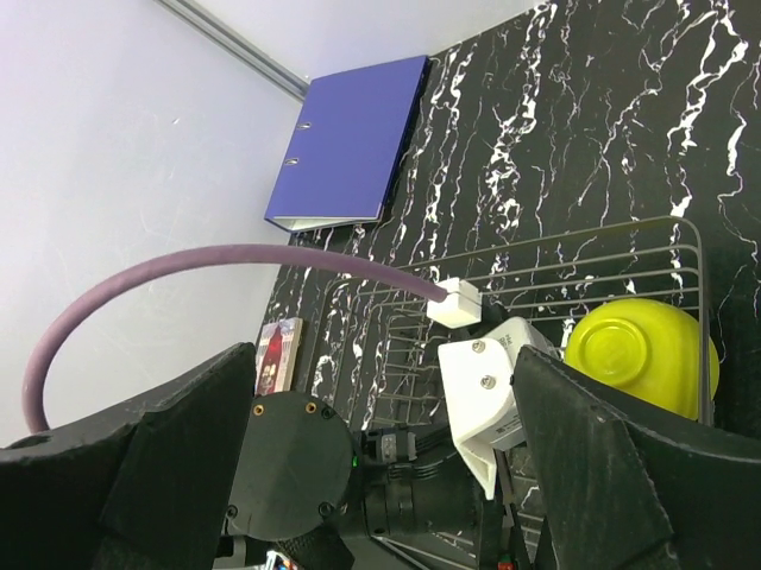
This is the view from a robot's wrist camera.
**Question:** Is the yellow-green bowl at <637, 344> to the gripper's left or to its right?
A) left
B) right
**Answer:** B) right

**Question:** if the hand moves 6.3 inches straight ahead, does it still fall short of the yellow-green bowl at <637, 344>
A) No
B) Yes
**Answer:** A) No

